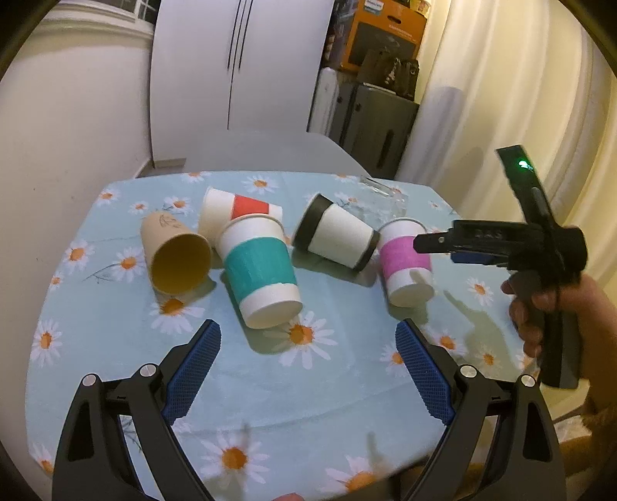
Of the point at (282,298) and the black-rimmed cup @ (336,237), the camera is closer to the point at (282,298).
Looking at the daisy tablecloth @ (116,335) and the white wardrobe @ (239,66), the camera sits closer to the daisy tablecloth.
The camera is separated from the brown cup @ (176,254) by 8.5 inches.
